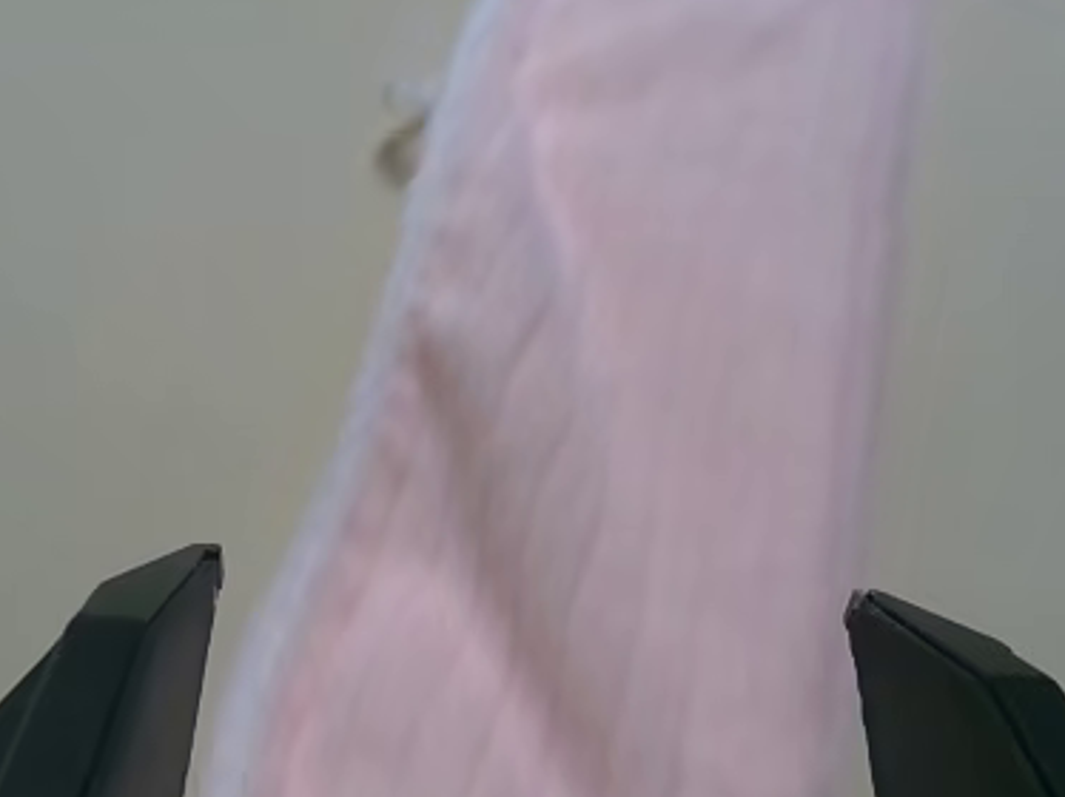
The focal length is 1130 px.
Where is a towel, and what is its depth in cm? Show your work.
Location: (639, 431)
Edges: (344, 429), (863, 483)
Size in pixels = √((863 - 344)² + (483 - 429)²) = 522 px
Actual size ≈ 10.6 cm
Distance from the camera = focal length × actual size / size in pixels = 1130 × 10.6 / 522 = 22.9 cm
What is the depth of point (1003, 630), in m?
0.209
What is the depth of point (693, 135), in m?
0.270
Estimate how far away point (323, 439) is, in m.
0.261
